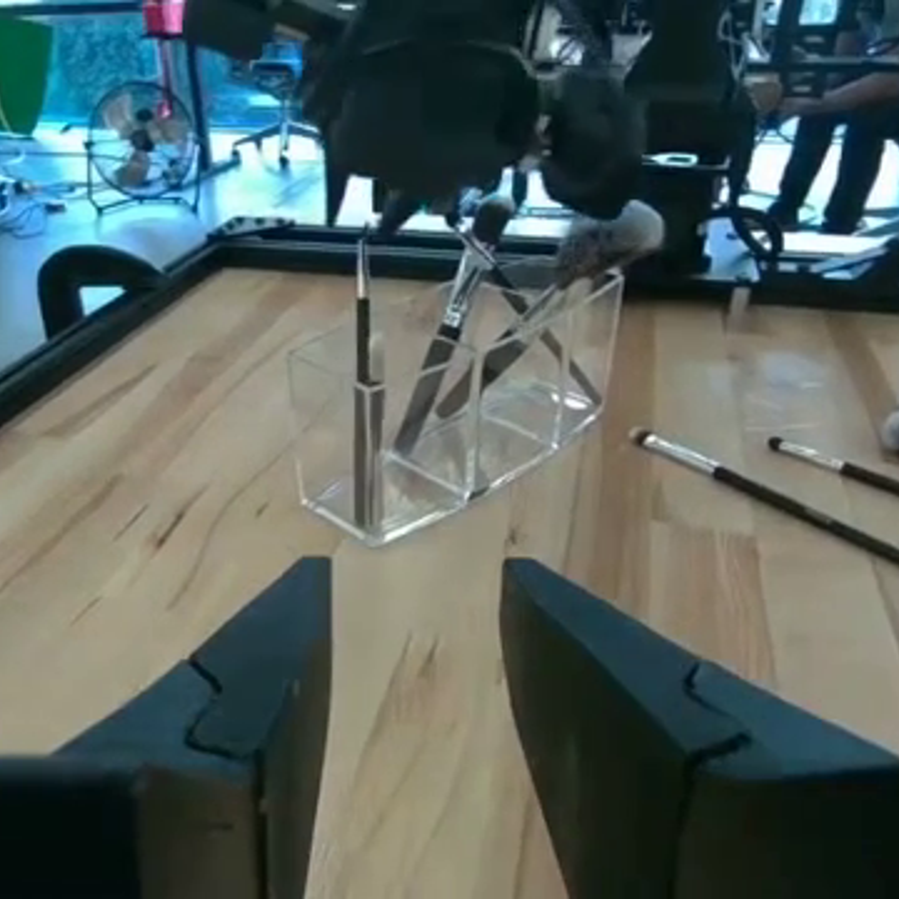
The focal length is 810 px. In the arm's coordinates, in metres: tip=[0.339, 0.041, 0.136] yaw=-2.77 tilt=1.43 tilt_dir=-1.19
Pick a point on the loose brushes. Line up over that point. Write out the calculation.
Loose brushes: pixel (795, 495)
Going straight down, the gripper lands: below the picture
Offset right in the picture ≈ 0.190 m
Offset up in the picture ≈ 0.242 m
Picture right, in the arm's axes = (cos(yaw), sin(yaw)) = (cos(-2.77), sin(-2.77)) = (-0.932, -0.363)
Picture up, in the arm's axes = (-sin(yaw), cos(yaw)) = (0.363, -0.932)
Move = offset right × picture right + offset up × picture up = 0.190 × (-0.932, -0.363) + 0.242 × (0.363, -0.932) = (-0.089, -0.295) m
Target = tip + move = (0.339, 0.041) + (-0.089, -0.295) = (0.250, -0.254) m
Length of the move = √((-0.089)² + (-0.295)²) = 0.308 m
Lined up already (within 0.02 m)? 0.308 ≥ 0.02, so no
